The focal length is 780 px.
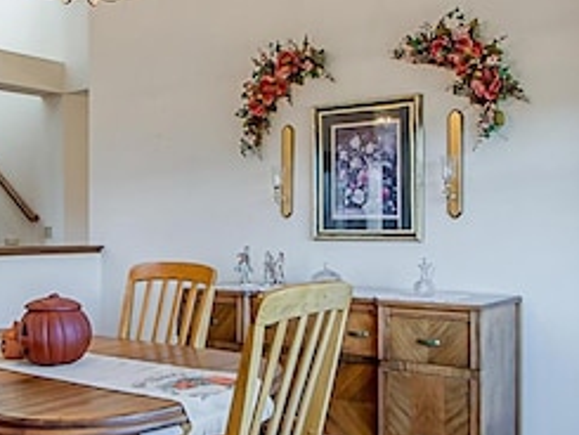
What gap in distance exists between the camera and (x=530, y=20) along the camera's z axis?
11.1 feet

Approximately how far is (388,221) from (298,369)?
1.94 m

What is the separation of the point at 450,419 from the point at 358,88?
5.46 ft

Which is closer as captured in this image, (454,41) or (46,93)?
(454,41)

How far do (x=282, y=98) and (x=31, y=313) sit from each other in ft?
6.80

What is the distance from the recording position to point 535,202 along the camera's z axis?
3.34 meters

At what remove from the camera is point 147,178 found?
465cm

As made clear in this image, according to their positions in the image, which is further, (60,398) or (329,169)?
(329,169)

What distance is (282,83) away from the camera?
4.02 m

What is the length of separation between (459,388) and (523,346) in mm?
509

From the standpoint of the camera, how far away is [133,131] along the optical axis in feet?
15.5

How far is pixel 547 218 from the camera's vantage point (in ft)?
10.9

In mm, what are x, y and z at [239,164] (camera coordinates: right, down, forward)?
(-279, -287, 4264)

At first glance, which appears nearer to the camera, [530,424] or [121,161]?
[530,424]

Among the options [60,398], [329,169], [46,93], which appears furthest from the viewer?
[46,93]

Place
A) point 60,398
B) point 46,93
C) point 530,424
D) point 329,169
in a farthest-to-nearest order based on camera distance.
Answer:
point 46,93 > point 329,169 > point 530,424 > point 60,398

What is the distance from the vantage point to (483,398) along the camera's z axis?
297 cm

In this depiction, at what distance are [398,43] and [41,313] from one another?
85.6 inches

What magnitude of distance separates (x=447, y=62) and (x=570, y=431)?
165 centimetres

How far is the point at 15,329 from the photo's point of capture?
2.44 metres

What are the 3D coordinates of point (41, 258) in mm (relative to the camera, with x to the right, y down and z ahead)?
(-1468, 246, 4506)

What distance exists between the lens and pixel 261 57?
163 inches

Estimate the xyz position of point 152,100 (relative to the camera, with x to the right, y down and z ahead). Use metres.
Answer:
(-0.83, -0.70, 4.66)
